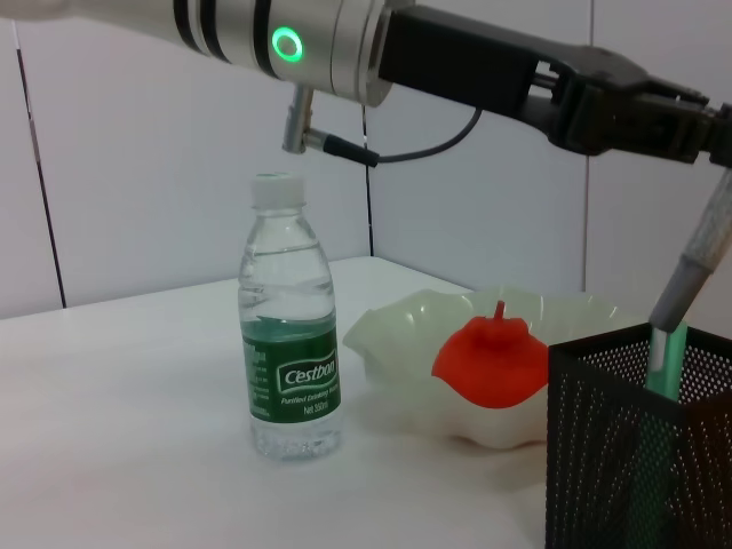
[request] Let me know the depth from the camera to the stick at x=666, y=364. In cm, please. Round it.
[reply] approximately 32 centimetres
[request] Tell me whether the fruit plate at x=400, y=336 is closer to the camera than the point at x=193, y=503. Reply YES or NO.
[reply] NO
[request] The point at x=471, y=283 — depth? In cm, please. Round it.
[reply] approximately 78 centimetres
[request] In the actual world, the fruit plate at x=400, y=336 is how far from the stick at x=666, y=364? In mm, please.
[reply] approximately 261 millimetres
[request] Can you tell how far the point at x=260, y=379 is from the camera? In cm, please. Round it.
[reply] approximately 42 centimetres
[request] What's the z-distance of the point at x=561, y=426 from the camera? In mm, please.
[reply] approximately 304 millimetres
